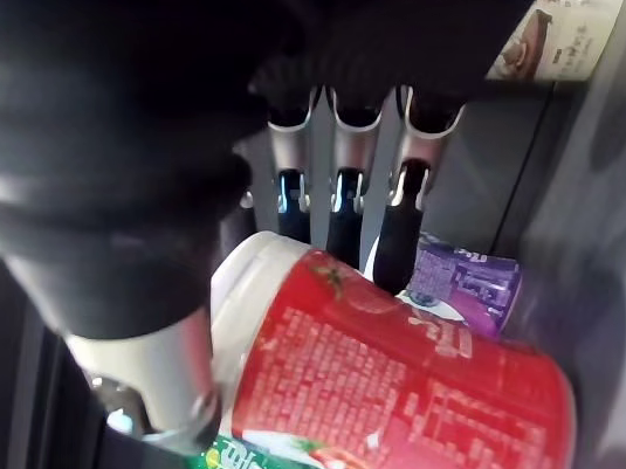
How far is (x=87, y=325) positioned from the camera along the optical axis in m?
0.059

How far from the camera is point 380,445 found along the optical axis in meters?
0.088

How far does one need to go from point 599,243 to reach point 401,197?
6.4 centimetres

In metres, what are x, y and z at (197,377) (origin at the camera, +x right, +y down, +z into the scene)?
(-0.025, 0.031, 0.074)

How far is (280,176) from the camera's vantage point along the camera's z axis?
0.489 ft

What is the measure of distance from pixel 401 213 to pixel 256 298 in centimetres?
6.3

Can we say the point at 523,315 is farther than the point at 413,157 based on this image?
Yes

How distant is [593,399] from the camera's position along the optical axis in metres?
0.088

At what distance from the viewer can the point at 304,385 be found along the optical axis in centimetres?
9.1

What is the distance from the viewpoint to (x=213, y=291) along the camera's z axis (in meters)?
0.101

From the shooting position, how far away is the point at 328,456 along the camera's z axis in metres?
0.090

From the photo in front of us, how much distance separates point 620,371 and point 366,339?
58mm

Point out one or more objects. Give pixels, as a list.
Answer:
- purple gum canister (465, 282)

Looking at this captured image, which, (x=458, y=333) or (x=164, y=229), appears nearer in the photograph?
(x=164, y=229)

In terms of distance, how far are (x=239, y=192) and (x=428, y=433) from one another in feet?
0.249

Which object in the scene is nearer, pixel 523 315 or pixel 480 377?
pixel 480 377

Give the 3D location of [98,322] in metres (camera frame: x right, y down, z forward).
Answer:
(-0.037, 0.015, 0.059)

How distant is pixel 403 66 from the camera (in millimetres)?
68
